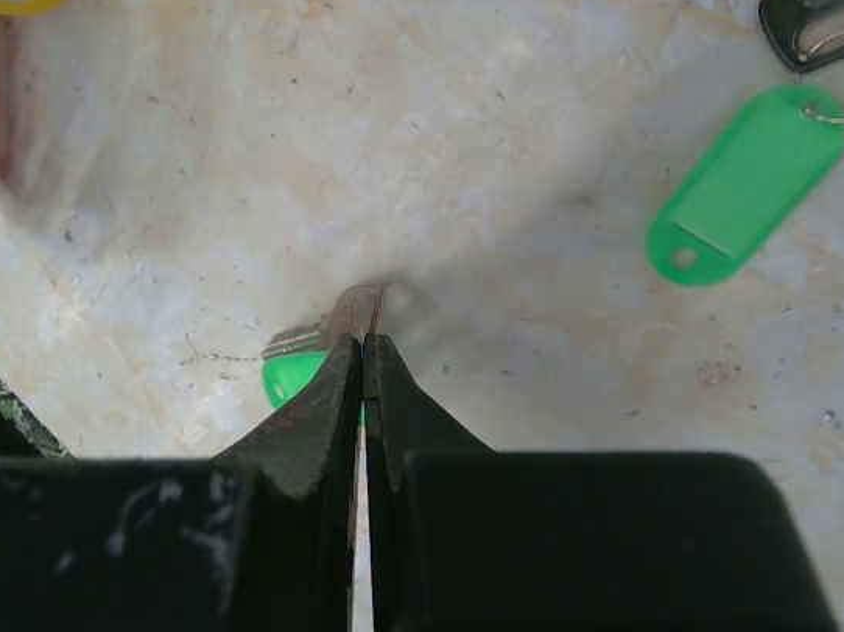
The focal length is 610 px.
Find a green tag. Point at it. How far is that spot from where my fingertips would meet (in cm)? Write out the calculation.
Where the fingertips would meet: pixel (367, 346), depth ~ 14.9 cm
Green tag: pixel (768, 158), depth ~ 12.5 cm
Forward = object depth - fingertip depth = 12.5 - 14.9 = -2.4 cm
Right of the fingertips ~ 8.4 cm
Down from the fingertips ~ -4.2 cm
Total distance = sqrt(forward**2 + right**2 + down**2) = sqrt((-2.4)**2 + 8.4**2 + (-4.2)**2) = 9.7 cm
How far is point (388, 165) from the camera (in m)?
0.162
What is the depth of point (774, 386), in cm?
14.4
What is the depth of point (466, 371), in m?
0.172
